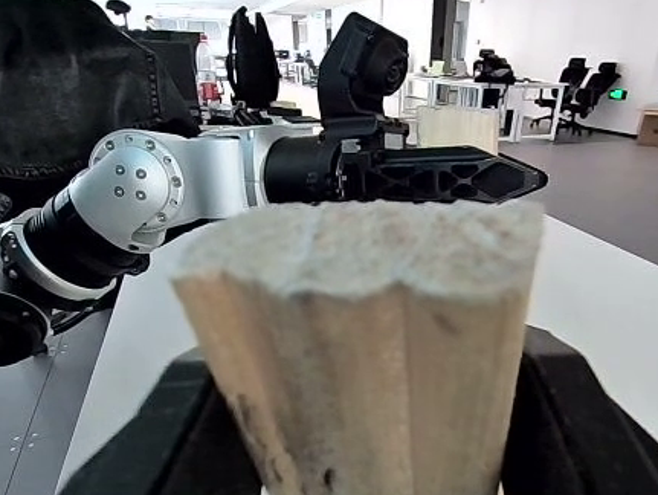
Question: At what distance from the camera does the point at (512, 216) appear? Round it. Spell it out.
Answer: six centimetres

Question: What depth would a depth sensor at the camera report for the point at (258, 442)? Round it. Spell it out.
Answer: seven centimetres

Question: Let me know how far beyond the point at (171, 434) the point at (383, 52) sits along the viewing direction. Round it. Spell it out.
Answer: eighteen centimetres

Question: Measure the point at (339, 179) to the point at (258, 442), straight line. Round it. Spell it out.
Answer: nineteen centimetres

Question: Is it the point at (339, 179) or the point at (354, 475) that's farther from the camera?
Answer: the point at (339, 179)

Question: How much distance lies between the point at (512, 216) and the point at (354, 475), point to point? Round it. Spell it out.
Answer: four centimetres

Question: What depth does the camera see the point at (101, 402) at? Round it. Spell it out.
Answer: forty centimetres

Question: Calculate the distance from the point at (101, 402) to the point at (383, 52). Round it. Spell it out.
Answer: thirty-six centimetres

